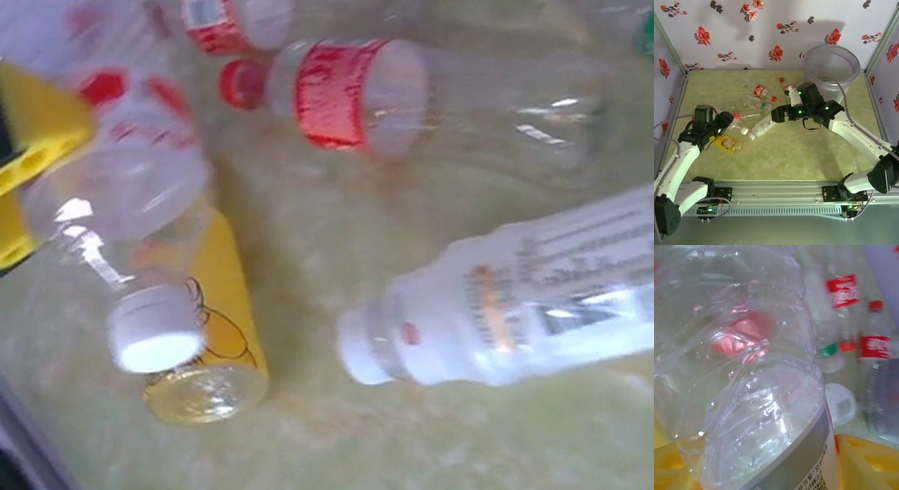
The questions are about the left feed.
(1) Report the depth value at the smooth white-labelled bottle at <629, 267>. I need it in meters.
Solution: 0.240 meters.
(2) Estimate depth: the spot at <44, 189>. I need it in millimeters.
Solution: 253 millimeters.
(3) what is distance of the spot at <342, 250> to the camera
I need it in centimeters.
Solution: 39.6 centimeters.
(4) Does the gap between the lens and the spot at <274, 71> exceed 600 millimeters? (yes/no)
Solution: No.
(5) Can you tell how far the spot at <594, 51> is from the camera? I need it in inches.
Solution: 13.5 inches.
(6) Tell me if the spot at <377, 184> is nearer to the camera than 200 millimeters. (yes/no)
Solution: No.
